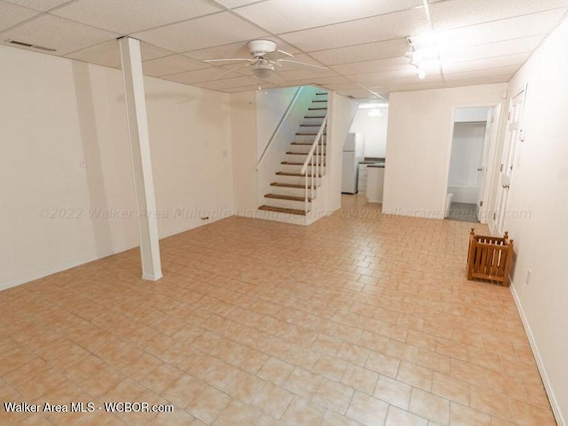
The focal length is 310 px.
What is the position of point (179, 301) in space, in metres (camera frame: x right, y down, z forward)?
(-1.00, 0.84, 2.90)

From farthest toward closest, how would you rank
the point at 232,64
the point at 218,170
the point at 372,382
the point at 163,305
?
the point at 218,170 > the point at 232,64 > the point at 163,305 > the point at 372,382

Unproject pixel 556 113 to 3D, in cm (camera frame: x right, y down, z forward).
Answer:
(205, -75, 230)

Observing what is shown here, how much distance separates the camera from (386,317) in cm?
260

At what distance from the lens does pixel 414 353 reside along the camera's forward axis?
7.09 ft

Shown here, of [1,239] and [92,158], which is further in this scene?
[92,158]

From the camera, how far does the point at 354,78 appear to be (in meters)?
4.41

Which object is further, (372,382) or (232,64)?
(232,64)

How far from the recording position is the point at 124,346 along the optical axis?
7.43ft

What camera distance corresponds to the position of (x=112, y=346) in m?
2.27

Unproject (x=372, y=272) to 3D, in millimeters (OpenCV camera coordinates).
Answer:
(1015, 684, 3488)

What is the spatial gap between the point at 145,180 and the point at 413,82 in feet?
13.8

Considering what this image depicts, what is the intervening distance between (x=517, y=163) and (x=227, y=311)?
3548 millimetres

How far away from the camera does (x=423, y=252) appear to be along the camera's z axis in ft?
13.4

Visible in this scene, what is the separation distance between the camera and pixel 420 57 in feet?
10.1

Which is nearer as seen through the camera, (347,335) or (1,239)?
(347,335)

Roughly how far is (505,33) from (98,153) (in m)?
4.46

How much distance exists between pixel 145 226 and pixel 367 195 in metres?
5.68

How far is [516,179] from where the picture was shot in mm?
3436

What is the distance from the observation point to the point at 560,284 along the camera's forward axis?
184 centimetres

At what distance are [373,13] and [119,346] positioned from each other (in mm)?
3062

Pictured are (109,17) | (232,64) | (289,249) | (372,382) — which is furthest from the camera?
(289,249)

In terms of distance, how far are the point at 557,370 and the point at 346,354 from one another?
1.18m
